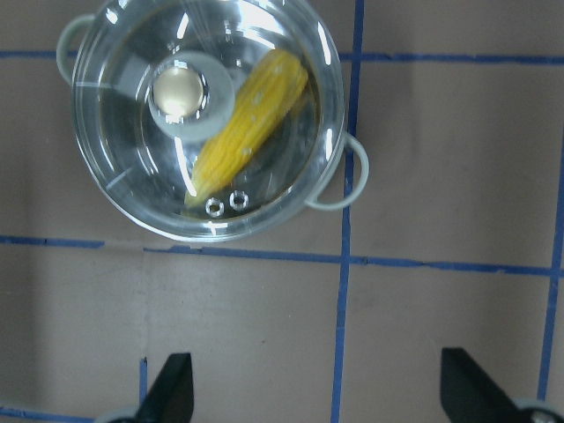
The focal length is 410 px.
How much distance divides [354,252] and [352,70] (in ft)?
0.693

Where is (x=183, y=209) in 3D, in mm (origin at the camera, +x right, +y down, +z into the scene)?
(-98, -2, 400)

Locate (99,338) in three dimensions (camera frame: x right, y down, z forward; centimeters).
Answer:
(-23.8, 16.4, 52.7)

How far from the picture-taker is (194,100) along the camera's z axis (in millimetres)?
294

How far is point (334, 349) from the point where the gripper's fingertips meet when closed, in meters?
0.357

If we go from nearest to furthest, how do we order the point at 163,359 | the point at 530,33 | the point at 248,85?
the point at 248,85 < the point at 530,33 < the point at 163,359

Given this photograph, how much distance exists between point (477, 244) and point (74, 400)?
544 millimetres

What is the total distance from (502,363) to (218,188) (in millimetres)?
384

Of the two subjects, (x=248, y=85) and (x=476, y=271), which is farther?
(x=476, y=271)

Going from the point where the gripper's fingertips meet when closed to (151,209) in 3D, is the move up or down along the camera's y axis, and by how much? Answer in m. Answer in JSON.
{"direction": "up", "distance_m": 0.060}

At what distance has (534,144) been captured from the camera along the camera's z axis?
455mm

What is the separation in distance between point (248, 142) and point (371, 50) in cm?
18.8

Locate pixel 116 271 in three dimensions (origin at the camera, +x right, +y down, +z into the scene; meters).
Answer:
(-0.211, 0.076, 0.518)

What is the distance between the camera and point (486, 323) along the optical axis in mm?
475

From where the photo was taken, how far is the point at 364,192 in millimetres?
479

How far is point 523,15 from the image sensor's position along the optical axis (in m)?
0.447

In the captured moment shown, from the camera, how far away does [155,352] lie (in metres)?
0.520

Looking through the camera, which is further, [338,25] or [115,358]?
[115,358]

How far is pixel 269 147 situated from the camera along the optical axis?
17.50 inches

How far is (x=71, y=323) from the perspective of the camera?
1.736 ft

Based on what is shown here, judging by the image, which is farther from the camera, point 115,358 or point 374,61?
point 115,358

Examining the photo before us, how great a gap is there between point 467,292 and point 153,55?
0.431m

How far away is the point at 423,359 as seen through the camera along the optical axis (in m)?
0.486

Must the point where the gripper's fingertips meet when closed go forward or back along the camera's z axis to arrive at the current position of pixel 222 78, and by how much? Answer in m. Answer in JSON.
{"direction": "forward", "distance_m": 0.159}

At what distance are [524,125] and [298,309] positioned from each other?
0.333 m

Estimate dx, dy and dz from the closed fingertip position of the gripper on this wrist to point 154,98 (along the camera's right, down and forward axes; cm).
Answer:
(-10.6, -14.0, 13.8)

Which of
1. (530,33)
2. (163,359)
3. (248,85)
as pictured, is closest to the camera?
(248,85)
